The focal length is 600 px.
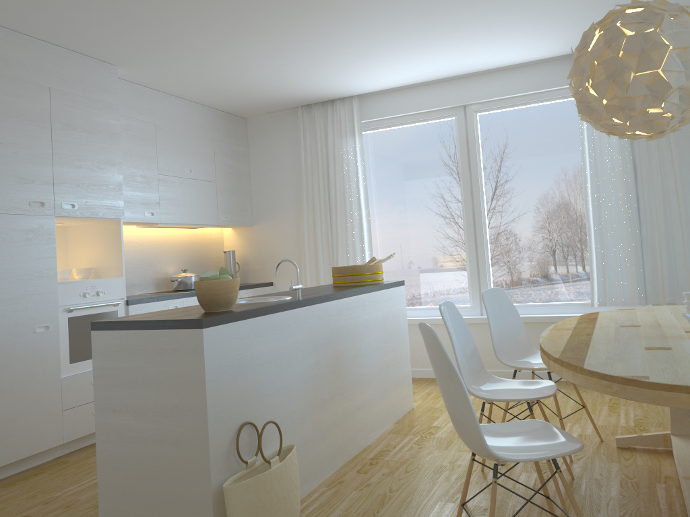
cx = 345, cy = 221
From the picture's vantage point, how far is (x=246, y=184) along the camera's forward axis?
6.26 metres

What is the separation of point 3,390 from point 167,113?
8.74 ft

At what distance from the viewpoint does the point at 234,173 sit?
609 centimetres

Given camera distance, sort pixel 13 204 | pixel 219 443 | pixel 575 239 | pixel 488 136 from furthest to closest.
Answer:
pixel 488 136 → pixel 575 239 → pixel 13 204 → pixel 219 443

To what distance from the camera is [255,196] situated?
631cm

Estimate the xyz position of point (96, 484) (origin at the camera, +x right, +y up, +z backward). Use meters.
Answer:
(-1.37, -1.45, -3.28)

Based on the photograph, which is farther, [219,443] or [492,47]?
[492,47]

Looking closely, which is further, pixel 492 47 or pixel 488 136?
pixel 488 136

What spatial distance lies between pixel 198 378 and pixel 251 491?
478 millimetres

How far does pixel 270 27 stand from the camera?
3956mm

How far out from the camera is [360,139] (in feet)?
19.0

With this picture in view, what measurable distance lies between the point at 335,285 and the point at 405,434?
1127 mm

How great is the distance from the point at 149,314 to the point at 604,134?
382cm

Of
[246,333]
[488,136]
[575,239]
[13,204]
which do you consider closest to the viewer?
[246,333]

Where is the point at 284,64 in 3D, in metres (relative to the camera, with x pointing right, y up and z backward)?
(-0.48, 1.24, -4.72)

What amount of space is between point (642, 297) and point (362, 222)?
8.07 feet

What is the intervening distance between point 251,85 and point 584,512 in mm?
4039

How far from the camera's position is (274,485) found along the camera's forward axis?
2.42m

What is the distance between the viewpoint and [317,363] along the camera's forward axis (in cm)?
314

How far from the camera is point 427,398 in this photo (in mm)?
4702

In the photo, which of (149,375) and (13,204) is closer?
(149,375)

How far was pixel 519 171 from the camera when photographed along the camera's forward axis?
527cm

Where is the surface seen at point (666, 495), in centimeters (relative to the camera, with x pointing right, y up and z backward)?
(142, -122, -264)
